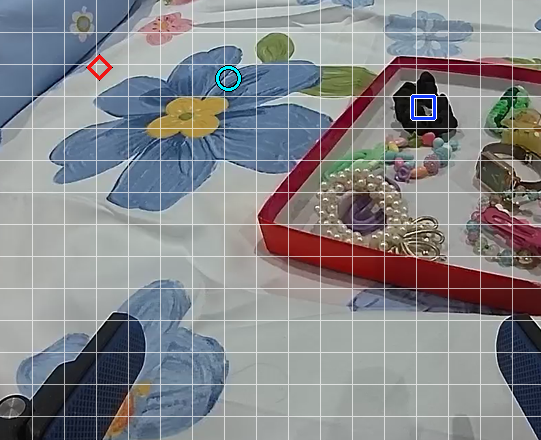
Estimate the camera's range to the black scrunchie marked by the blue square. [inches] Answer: 13.3 in
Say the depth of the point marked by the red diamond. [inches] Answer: 20.2 in
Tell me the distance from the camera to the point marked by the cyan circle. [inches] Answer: 17.6 in
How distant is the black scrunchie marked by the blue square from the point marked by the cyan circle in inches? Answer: 8.6 in
